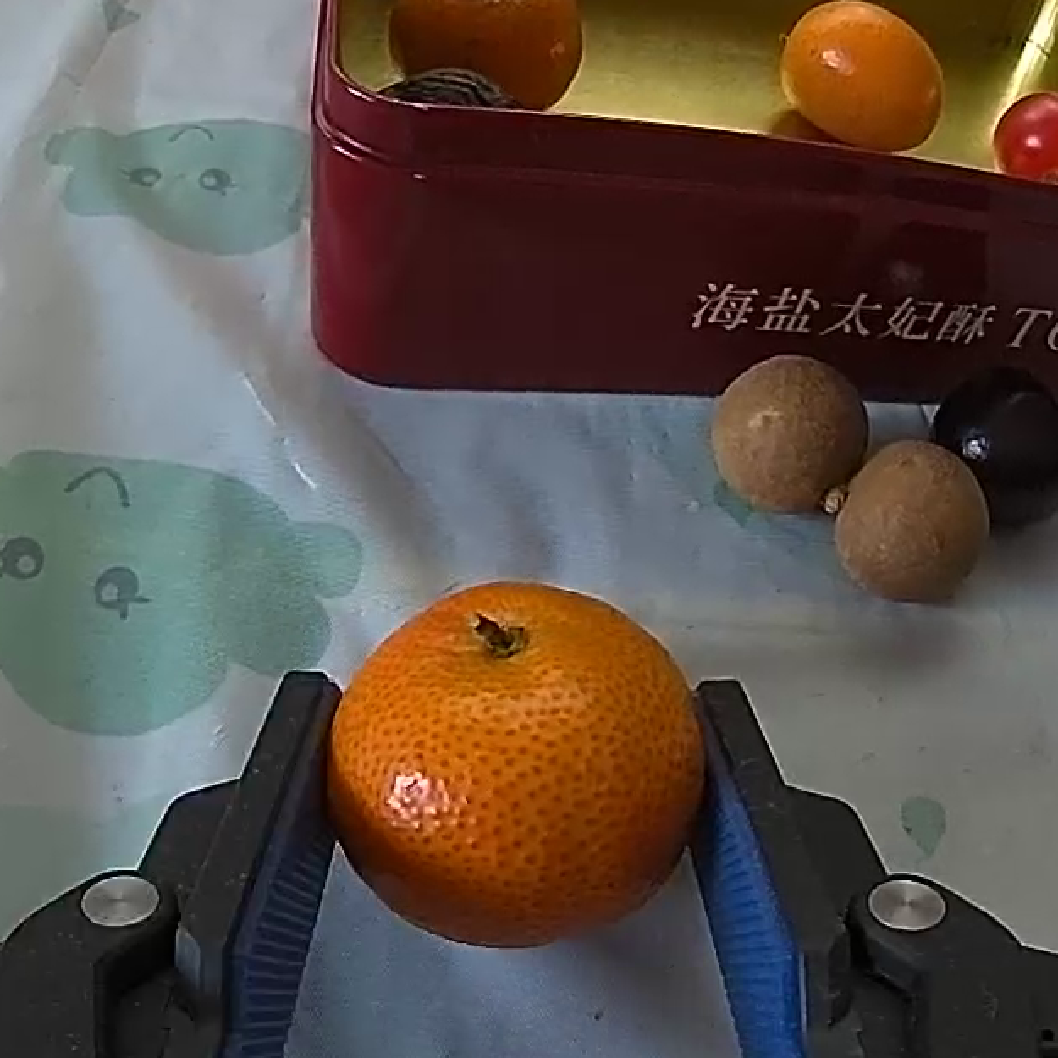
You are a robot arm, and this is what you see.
If a flashlight at the mandarin at [513, 742] were aimed straight at the red tomato at [1050, 139], which way across the photo would its beam point, left or right? Answer in JSON.
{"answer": "right"}
Which way does the dark fruit at [1002, 422] slide in the picture if it's pulled away from the mandarin at [513, 742], right or left? Answer in JSON.
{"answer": "right"}
If y increases upward from the bottom of the image, is the y of the mandarin at [513, 742] minus the y of the dark fruit at [1002, 422] negative or positive? Answer in JSON.
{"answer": "negative"}
Looking at a see-through print of this image from the printed side, is the red tomato at [1050, 139] to the left or right of the pale round fruit at [786, 429]? Answer in JSON.
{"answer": "right"}
Does moving the pale round fruit at [786, 429] a short way to the left in the image take it farther from the dark fruit at [1002, 422]? Answer in JSON.
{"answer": "yes"}
If this photo were rotated 180 degrees, which would then sit nearer the bottom edge, the red tomato at [1050, 139] or the pale round fruit at [786, 429]? Answer in JSON.
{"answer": "the red tomato"}
